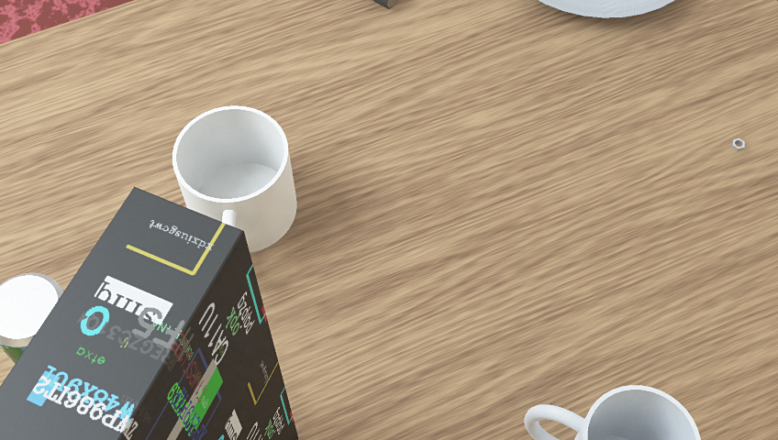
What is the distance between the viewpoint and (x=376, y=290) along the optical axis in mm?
805

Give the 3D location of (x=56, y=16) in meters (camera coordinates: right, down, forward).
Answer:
(-0.623, -0.383, 1.887)

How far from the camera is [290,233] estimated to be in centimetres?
83.1

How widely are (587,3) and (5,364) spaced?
59.6cm

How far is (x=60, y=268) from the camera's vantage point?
32.10 inches

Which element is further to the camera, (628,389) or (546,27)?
(546,27)

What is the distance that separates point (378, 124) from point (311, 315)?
0.626 ft

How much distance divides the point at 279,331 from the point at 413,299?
0.356 feet

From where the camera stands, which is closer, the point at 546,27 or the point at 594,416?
the point at 594,416

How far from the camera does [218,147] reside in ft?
2.726

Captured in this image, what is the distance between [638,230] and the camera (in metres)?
0.831

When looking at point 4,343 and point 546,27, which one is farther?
point 546,27

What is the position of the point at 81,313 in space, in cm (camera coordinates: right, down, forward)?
(-13.7, 4.2, 44.7)

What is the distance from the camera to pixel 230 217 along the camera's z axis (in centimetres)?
75.5

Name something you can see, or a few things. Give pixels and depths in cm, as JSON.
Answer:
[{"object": "mug", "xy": [238, 169], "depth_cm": 85.7}]

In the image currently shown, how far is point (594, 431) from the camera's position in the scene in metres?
0.726

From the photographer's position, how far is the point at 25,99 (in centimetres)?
89.9

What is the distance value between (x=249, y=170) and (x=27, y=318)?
0.260 meters
